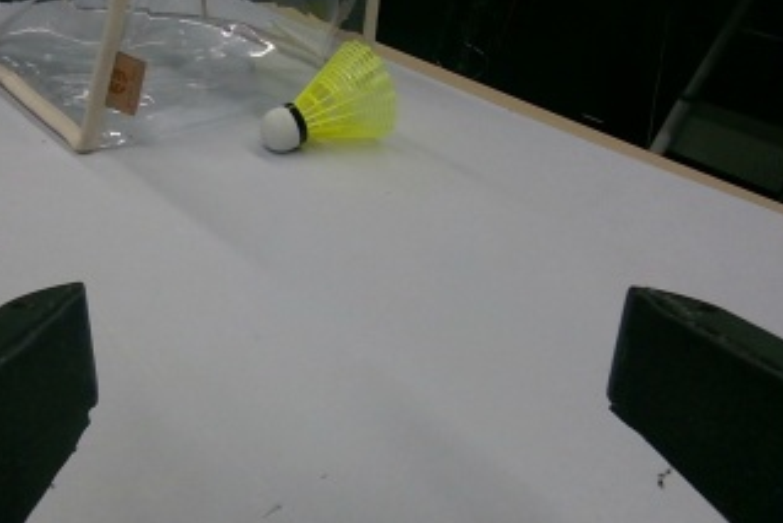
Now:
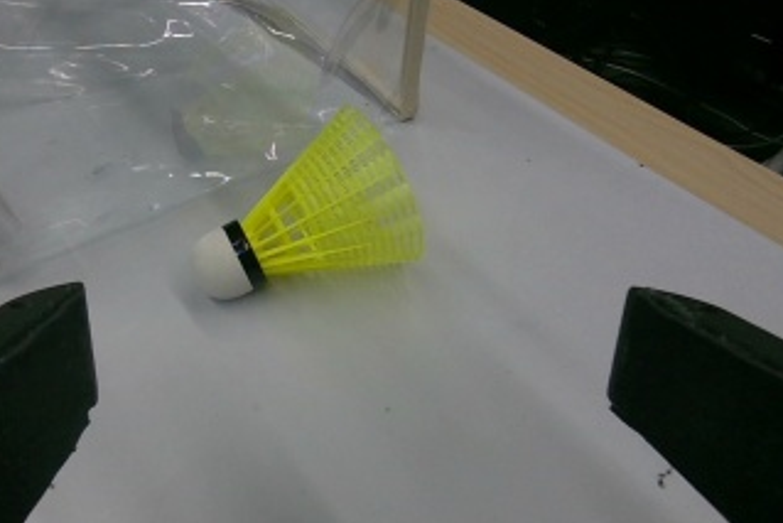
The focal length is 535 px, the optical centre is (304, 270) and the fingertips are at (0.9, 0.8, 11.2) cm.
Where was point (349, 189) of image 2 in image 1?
[355, 76]
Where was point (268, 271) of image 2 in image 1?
[309, 130]
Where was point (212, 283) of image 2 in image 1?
[277, 137]
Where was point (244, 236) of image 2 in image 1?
[296, 108]
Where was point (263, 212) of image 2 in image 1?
[305, 95]
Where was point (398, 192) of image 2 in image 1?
[383, 76]
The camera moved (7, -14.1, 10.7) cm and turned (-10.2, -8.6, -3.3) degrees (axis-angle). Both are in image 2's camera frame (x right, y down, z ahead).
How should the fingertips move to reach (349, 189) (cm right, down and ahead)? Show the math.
In image 1: (355, 76)
Lens distortion: small
With the camera's turn undone = (355, 76) rotated by (10.2, 8.6, 3.3) degrees = (462, -42)
Parallax in y = -42 − 189 = -231 px
Pixels from centre = -42 − 270 = -312 px
Depth = (focal length × move down − pixels from centre × move ahead) / parallax = (535 × (-14.1) − (-312) × 10.7) / (-231) = (-7543.5 − (-3338.4)) / (-231) = -4205.1 / (-231) = 18.2 cm
Right of the camera = (x − centre x) × depth / focal length = (349 − 304) × 18.2 / 535 = 1.5 cm
Down from the camera = (y − centre y) × depth / focal length = (189 − 270) × 18.2 / 535 = -2.8 cm
Offset = (right, down, depth) − fingertips = (1.5, -2.8, 18.2) − (0.9, 0.8, 11.2) = (0.6, -3.6, 7.0) cm
Is that point where the fingertips would close? no
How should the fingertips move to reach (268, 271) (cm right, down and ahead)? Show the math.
In image 1: (309, 130)
Lens distortion: small
With the camera's turn undone = (309, 130) rotated by (10.2, 8.6, 3.3) degrees = (405, 22)
Parallax in y = 22 − 271 = -249 px
Pixels from centre = 22 − 270 = -248 px
Depth = (focal length × move down − pixels from centre × move ahead) / parallax = (535 × (-14.1) − (-248) × 10.7) / (-249) = (-7543.5 − (-2653.6)) / (-249) = -4889.9 / (-249) = 19.6 cm
Right of the camera = (x − centre x) × depth / focal length = (268 − 304) × 19.6 / 535 = -1.3 cm
Down from the camera = (y − centre y) × depth / focal length = (271 − 270) × 19.6 / 535 = 0.0 cm
Offset = (right, down, depth) − fingertips = (-1.3, 0.0, 19.6) − (0.9, 0.8, 11.2) = (-2.2, -0.8, 8.4) cm
Is that point where the fingertips would close? no
